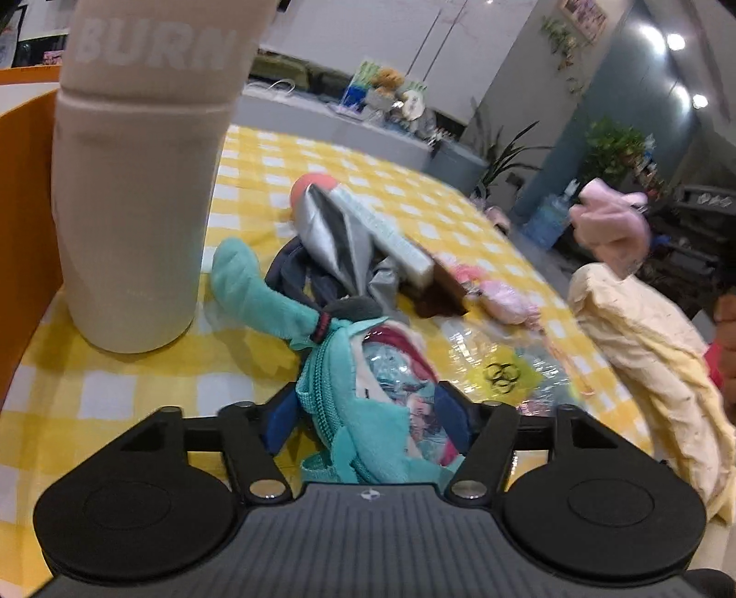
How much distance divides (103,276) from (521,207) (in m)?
2.500

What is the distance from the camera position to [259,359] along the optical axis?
185 mm

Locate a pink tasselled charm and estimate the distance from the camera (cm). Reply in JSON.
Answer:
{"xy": [503, 299], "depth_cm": 30.6}

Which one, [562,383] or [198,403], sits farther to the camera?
[562,383]

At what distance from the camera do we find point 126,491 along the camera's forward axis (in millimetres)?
49

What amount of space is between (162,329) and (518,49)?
6.742ft

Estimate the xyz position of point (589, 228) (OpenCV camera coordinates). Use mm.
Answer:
(148, -53, 194)

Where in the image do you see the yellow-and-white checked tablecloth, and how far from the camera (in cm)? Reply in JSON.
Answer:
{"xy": [115, 395], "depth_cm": 13.0}

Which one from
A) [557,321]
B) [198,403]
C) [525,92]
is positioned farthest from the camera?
[525,92]

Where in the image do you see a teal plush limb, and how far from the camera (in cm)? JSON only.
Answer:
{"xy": [250, 294], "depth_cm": 15.5}

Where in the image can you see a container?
[23, 193]

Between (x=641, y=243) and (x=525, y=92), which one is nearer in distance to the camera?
(x=641, y=243)

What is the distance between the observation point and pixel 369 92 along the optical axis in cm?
131.5

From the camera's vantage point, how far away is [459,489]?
0.060 m

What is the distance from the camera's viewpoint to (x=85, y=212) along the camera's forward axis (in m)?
0.081

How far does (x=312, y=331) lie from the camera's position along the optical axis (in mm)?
159

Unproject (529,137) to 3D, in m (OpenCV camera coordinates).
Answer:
(0.982, -1.049, 1.785)

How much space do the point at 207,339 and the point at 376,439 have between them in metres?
0.115

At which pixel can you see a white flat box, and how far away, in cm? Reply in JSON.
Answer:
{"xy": [391, 239], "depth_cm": 24.2}

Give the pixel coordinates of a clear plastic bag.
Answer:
(501, 368)

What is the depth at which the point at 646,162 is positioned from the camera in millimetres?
1948

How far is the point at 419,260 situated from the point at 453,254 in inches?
6.99

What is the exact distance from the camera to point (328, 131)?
125.4cm
